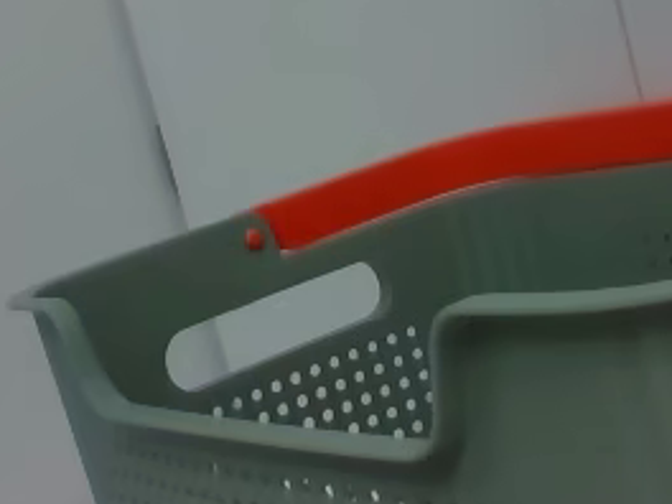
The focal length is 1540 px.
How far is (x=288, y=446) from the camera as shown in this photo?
41.6cm

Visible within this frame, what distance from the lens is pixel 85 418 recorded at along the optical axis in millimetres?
553

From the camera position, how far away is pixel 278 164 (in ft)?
2.90

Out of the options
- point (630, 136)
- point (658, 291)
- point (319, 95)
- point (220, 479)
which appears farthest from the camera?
point (319, 95)

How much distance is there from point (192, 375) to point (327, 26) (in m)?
0.29

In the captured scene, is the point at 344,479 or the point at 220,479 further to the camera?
the point at 220,479

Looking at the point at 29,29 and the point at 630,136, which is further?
the point at 29,29

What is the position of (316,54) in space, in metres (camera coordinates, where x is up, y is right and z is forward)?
(0.106, -0.010, 0.822)

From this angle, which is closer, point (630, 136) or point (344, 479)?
point (344, 479)

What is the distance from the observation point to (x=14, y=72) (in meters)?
0.94

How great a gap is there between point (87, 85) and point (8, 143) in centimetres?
6.3

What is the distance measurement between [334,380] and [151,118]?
1.178ft

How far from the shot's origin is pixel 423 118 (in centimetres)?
77.1

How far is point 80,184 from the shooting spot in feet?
3.15

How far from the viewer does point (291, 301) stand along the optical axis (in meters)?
0.94

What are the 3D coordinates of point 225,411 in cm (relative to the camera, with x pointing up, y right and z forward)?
(-6.6, -4.6, 64.5)

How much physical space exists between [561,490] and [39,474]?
0.65 meters

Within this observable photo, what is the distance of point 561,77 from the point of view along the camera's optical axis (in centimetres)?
68.7

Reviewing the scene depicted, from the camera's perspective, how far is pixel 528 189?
2.239 ft

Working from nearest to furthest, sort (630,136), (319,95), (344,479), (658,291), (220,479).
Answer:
1. (658,291)
2. (344,479)
3. (220,479)
4. (630,136)
5. (319,95)

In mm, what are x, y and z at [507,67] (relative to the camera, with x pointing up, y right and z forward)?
(86, 80, 712)

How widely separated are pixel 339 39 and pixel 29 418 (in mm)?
319

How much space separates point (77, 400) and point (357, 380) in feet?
0.53
